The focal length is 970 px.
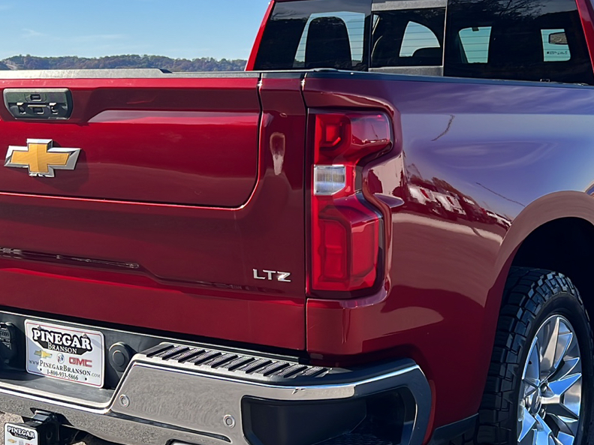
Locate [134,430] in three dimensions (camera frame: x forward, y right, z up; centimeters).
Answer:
(284, -47, -60)

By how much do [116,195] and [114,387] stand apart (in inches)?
23.5

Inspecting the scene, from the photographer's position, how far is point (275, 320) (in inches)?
107

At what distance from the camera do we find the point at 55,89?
2.97 metres

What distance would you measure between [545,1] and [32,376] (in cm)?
271

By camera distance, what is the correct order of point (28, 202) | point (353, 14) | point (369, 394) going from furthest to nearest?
point (353, 14), point (28, 202), point (369, 394)

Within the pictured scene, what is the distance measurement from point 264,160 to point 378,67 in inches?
96.0

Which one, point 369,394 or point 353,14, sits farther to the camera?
point 353,14

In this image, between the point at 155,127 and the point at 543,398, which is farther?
the point at 543,398

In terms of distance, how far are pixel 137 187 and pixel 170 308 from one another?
37cm

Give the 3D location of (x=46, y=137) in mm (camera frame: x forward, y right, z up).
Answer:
(3043, -768, 262)

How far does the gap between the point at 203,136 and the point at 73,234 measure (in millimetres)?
612

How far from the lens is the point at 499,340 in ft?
10.4

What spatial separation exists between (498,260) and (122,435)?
1.27 metres

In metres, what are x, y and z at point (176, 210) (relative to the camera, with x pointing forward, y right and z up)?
(2.81, -0.34, 0.03)

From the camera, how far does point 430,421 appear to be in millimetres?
2850

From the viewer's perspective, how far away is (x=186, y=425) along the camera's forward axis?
273 cm

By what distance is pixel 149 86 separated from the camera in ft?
9.18

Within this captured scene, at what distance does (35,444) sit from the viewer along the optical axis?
121 inches

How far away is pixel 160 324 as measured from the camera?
294 cm

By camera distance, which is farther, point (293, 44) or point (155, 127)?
point (293, 44)

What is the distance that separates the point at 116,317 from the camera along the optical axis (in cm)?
303

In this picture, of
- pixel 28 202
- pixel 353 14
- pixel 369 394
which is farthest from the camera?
pixel 353 14
